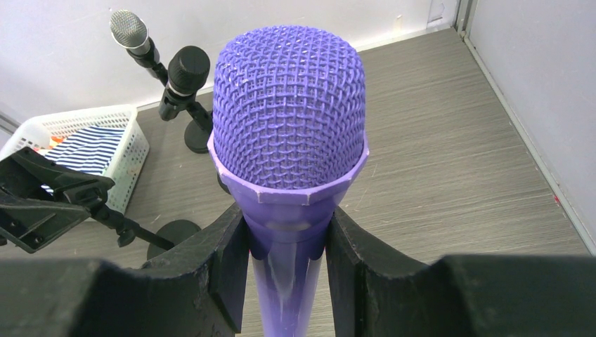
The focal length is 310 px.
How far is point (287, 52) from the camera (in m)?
0.077
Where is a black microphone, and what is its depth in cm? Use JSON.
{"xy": [127, 26], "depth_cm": 42.1}
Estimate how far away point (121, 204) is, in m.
0.607
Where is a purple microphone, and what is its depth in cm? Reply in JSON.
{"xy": [288, 145], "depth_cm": 7.9}
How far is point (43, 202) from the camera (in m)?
0.342
